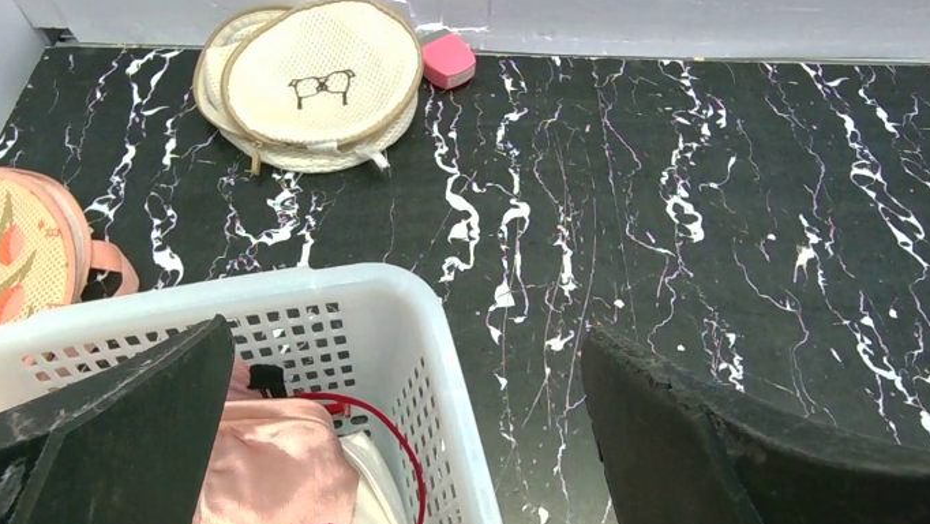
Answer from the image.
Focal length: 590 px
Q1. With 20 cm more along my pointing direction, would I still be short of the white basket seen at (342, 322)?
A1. no

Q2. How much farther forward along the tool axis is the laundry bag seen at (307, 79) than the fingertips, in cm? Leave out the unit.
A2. 35.2

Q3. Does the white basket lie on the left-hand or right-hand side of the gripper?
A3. left

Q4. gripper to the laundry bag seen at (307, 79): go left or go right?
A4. left

